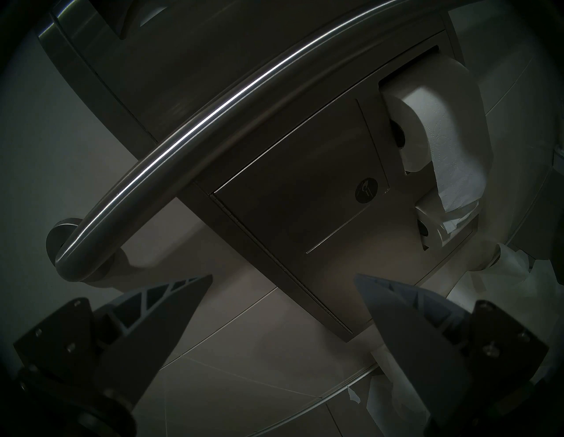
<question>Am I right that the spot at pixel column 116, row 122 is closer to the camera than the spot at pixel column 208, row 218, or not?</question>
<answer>yep</answer>
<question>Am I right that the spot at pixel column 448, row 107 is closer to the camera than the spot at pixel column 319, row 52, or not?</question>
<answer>nope</answer>
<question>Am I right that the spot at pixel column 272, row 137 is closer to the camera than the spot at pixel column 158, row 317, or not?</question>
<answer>nope</answer>
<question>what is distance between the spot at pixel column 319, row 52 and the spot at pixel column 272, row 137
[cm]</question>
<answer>9 centimetres</answer>
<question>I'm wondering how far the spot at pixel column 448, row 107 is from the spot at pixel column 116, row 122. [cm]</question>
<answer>35 centimetres</answer>
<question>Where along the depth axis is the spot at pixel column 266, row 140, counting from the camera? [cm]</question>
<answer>22 centimetres</answer>
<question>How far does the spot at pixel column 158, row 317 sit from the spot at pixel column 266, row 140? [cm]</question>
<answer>19 centimetres</answer>
